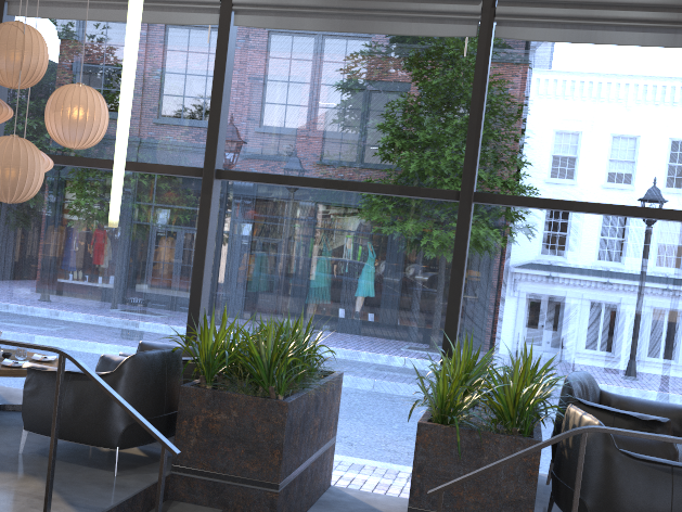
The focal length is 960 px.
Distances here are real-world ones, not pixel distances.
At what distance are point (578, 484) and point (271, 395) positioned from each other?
220 centimetres

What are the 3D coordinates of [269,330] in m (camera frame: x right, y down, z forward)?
(-0.44, 0.46, 5.91)

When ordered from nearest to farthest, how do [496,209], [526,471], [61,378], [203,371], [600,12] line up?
[61,378] < [526,471] < [203,371] < [600,12] < [496,209]

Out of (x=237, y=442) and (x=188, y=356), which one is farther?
(x=188, y=356)

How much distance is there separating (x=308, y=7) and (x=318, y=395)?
309 centimetres

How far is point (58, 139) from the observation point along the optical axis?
22.7ft

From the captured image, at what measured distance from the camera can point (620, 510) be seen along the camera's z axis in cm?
506

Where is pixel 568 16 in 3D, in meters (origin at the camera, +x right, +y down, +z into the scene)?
(1.66, -1.75, 7.28)

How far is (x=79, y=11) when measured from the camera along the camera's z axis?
805cm

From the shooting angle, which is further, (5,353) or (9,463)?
(5,353)

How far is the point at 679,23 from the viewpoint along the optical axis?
716 cm

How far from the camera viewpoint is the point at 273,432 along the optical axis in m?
5.77

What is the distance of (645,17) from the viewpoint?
282 inches

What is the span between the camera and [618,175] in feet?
78.4

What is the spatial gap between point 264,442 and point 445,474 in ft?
3.58

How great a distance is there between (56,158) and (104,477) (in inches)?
137

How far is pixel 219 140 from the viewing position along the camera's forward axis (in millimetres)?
7811

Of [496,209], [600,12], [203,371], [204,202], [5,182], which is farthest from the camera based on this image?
[496,209]

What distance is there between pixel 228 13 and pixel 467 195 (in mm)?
2424

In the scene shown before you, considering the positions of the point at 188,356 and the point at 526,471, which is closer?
the point at 526,471

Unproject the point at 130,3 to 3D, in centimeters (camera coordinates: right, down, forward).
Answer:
(-74, -89, 337)

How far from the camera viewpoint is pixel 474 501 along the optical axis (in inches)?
218

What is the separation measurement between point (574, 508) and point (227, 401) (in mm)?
2370
